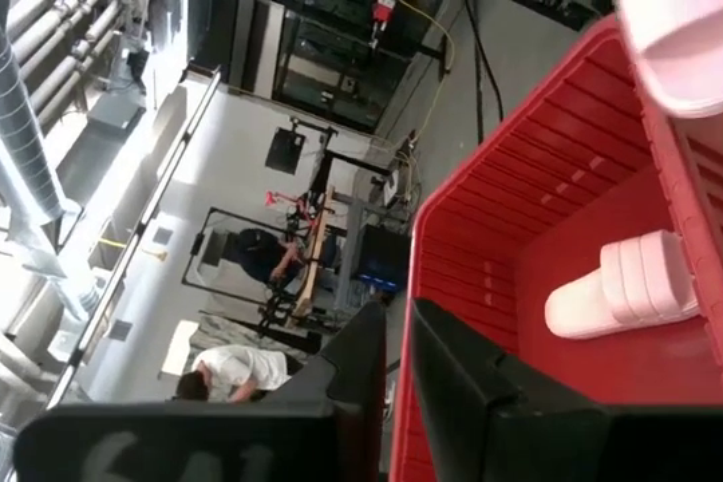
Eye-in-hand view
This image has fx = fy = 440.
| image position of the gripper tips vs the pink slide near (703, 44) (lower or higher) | lower |
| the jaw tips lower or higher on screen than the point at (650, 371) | higher |
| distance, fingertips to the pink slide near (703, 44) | 302 millimeters |
